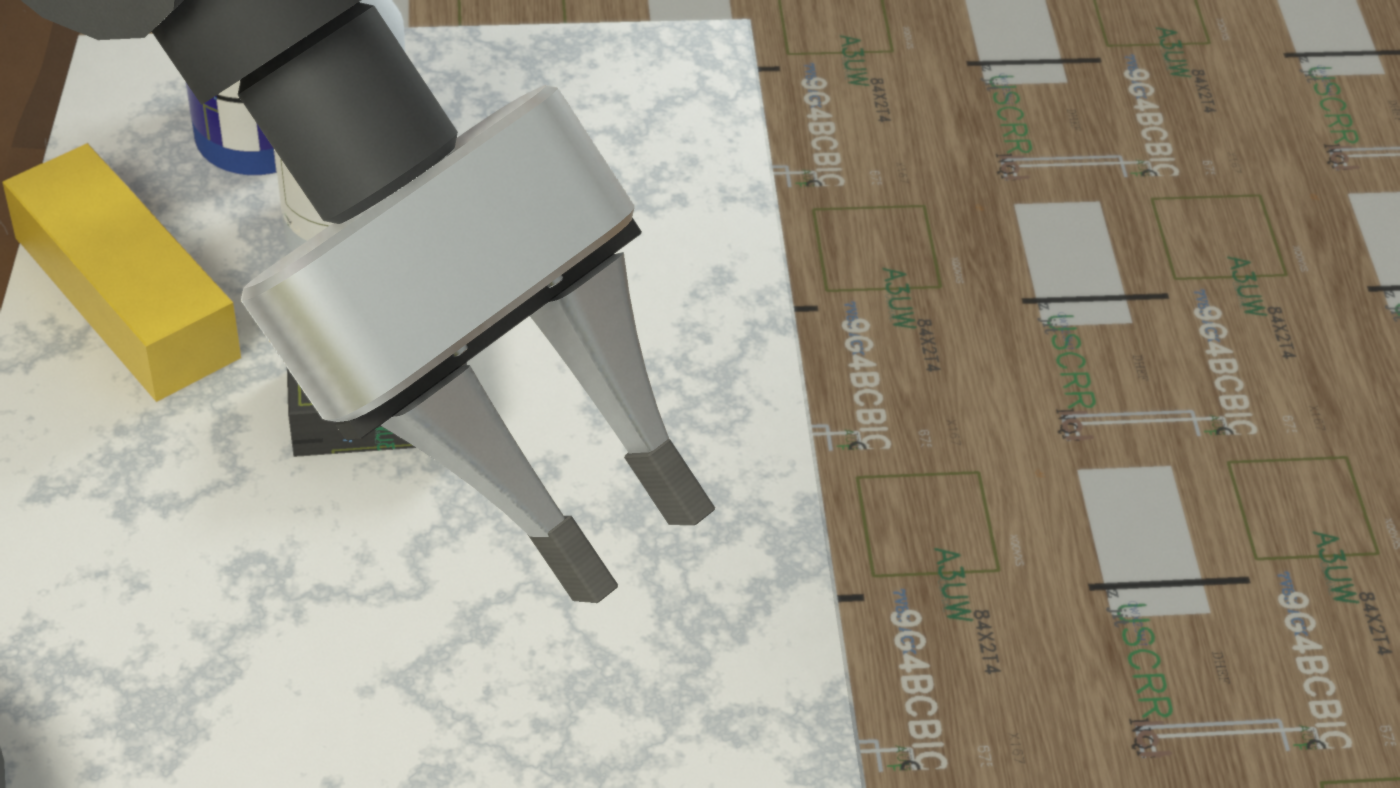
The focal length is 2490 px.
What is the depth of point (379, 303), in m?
0.661
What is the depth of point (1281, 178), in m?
2.263
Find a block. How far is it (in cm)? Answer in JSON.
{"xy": [123, 271], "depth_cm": 101.6}
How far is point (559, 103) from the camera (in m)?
0.689
